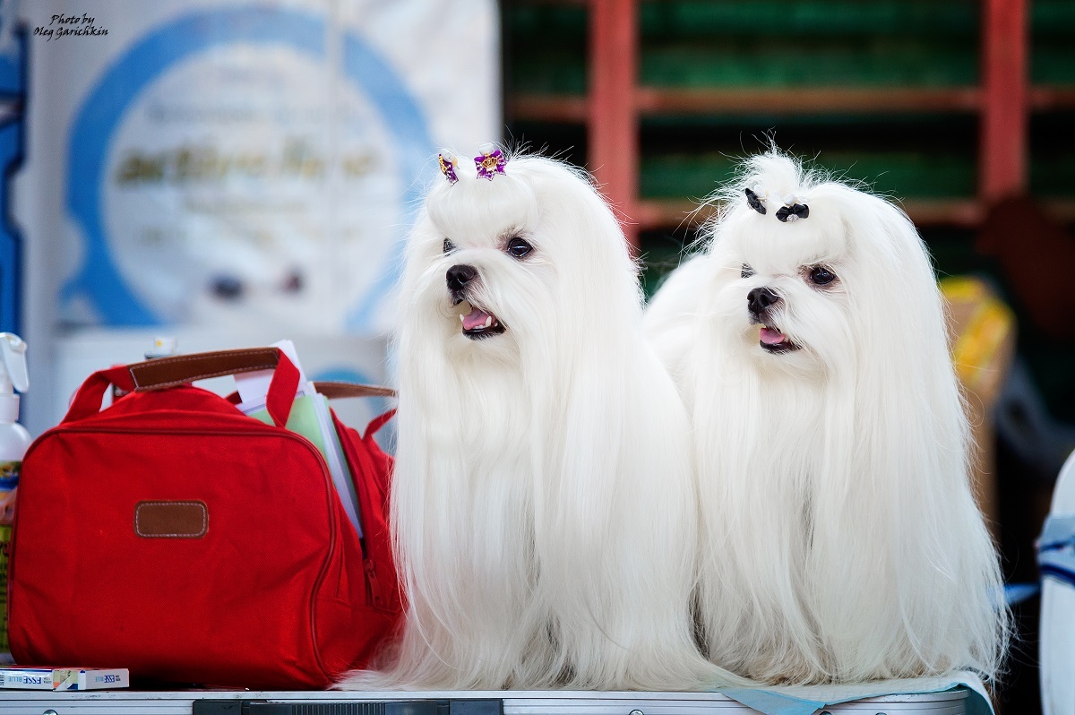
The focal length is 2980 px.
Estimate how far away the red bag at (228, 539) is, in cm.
203.3
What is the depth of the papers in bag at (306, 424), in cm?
213.2
